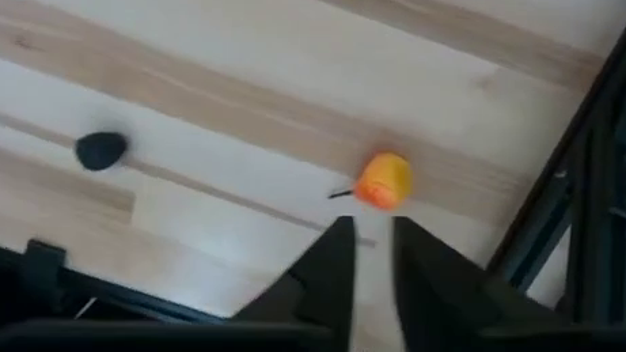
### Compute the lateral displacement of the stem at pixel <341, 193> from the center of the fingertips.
Roughly 5 millimeters left for the stem at pixel <341, 193>.

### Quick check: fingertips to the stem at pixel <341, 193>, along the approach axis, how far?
154 millimeters along the approach axis.

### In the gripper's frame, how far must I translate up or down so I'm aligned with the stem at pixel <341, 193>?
The up/down move of the end effector in its own frame that lines it up with the stem at pixel <341, 193> is 62 millimeters down.

